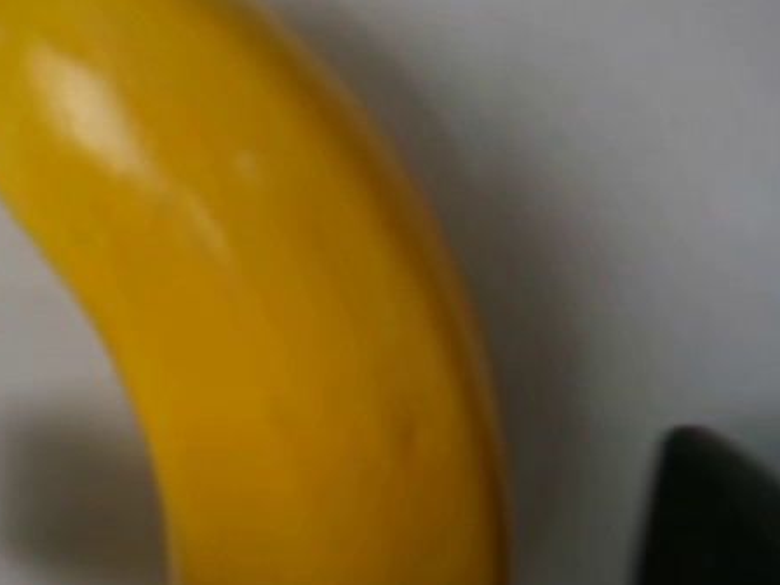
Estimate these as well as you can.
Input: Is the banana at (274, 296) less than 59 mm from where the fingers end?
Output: yes
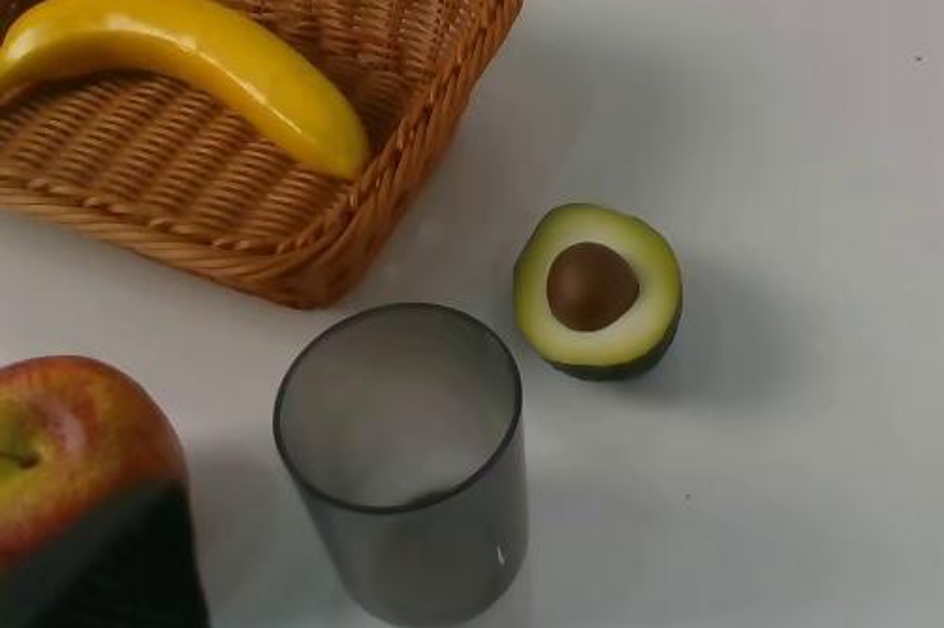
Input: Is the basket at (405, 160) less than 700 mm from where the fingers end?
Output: yes
